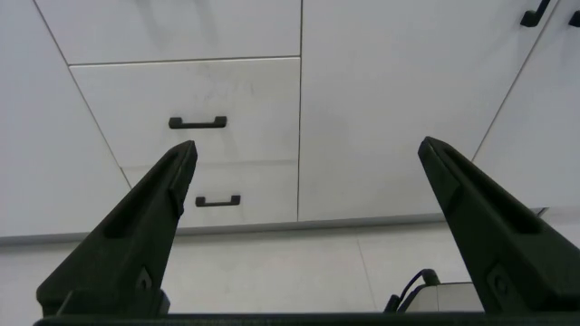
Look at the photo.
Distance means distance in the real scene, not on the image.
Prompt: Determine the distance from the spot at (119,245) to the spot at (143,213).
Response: 14 mm

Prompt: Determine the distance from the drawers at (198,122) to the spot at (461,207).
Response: 509 mm

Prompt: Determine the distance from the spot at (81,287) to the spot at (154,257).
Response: 23 mm

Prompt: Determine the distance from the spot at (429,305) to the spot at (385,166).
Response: 288 mm

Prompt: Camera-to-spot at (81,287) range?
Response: 65 mm

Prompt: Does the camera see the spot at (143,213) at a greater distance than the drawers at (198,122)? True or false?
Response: false

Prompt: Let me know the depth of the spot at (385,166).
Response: 654 mm

